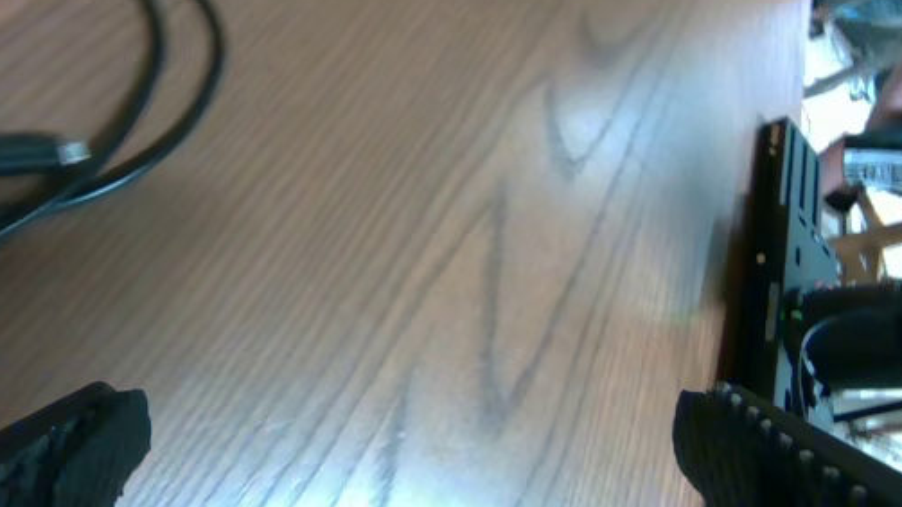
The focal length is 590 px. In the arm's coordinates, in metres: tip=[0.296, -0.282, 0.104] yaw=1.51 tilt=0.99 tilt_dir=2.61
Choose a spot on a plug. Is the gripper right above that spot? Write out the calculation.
Plug: pixel (26, 155)
Spot straight below the gripper: (206, 429)
Error right in the image: about -0.066 m
Error up in the image: about 0.072 m
Image right, in the arm's axes = (cos(yaw), sin(yaw)) = (cos(1.51), sin(1.51)) = (0.061, 0.998)
Image up, in the arm's axes = (-sin(yaw), cos(yaw)) = (-0.998, 0.061)
Move = error right * image right + error up * image up = -0.066 * (0.061, 0.998) + 0.072 * (-0.998, 0.061) = (-0.076, -0.061) m
Goal = tip + move = (0.296, -0.282) + (-0.076, -0.061) = (0.220, -0.343) m
Length of the move = sqrt((-0.076)^2 + (-0.061)^2) = 0.097 m
Lined up (within 0.02 m)? 0.097 >= 0.02, so no
